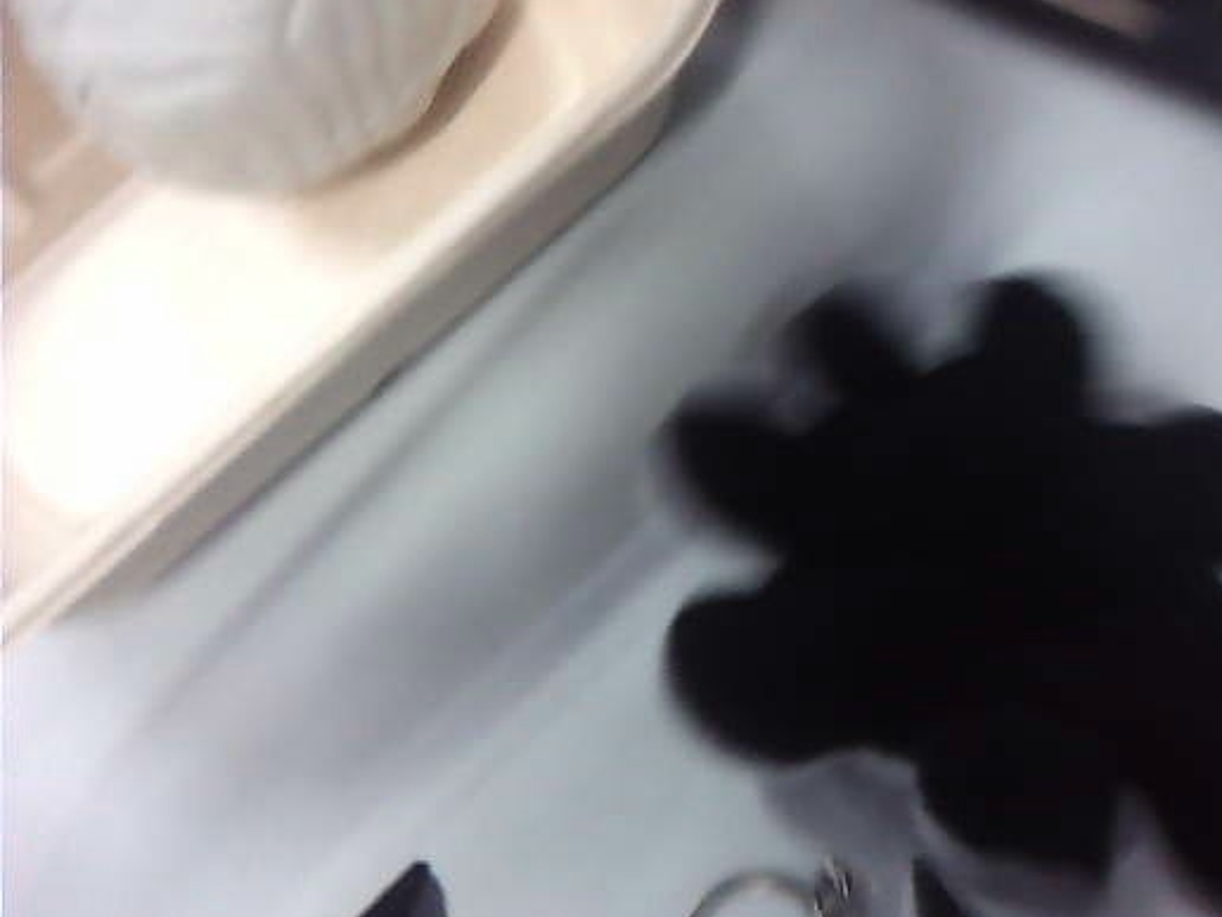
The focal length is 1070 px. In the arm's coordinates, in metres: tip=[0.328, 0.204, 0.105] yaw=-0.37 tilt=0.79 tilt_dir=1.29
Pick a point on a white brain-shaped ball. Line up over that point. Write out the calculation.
White brain-shaped ball: at (233, 34)
Where the gripper would land: (762, 804)
Error right in the picture ≈ -0.070 m
Error up in the picture ≈ 0.104 m
Picture right, in the arm's axes = (cos(yaw), sin(yaw)) = (cos(-0.37), sin(-0.37)) = (0.932, -0.362)
Picture up, in the arm's axes = (-sin(yaw), cos(yaw)) = (0.362, 0.932)
Move = error right × picture right + error up × picture up = -0.070 × (0.932, -0.362) + 0.104 × (0.362, 0.932) = (-0.028, 0.122) m
New position = tip + move = (0.328, 0.204) + (-0.028, 0.122) = (0.300, 0.326) m
Length of the move = √((-0.028)² + 0.122²) = 0.125 m
Lined up before the move (within 0.02 m)? 0.125 ≥ 0.02, so no
